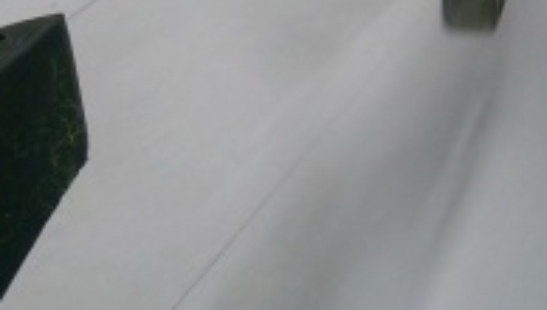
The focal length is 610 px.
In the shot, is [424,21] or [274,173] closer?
[274,173]

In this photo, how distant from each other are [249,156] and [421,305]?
0.067 metres

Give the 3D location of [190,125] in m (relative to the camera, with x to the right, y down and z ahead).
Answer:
(-0.026, -0.010, 0.195)

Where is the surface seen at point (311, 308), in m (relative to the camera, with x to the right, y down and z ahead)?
(0.011, 0.041, 0.171)

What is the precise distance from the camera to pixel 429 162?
198 mm

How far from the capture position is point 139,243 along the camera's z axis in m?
0.175

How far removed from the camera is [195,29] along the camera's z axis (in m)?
0.214

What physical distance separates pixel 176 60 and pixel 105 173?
0.151 feet

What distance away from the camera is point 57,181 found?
3.66 inches

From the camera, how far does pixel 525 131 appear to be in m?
0.209

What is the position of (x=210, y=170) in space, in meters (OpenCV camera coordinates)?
(-0.019, 0.004, 0.188)

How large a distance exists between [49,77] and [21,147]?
0.48 inches

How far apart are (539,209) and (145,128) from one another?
128 millimetres

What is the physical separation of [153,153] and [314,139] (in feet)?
0.163

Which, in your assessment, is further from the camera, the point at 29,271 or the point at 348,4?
the point at 348,4

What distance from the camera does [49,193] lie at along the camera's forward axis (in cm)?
9.1

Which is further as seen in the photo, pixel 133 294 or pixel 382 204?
pixel 382 204

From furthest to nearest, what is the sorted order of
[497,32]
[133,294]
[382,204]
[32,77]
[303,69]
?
[497,32] → [303,69] → [382,204] → [133,294] → [32,77]

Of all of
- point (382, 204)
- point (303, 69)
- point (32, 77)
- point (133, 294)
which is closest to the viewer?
point (32, 77)

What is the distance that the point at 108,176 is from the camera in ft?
0.603

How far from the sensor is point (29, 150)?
0.277ft

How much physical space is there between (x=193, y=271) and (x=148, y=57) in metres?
0.075

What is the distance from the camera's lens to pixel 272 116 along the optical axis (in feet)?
0.656
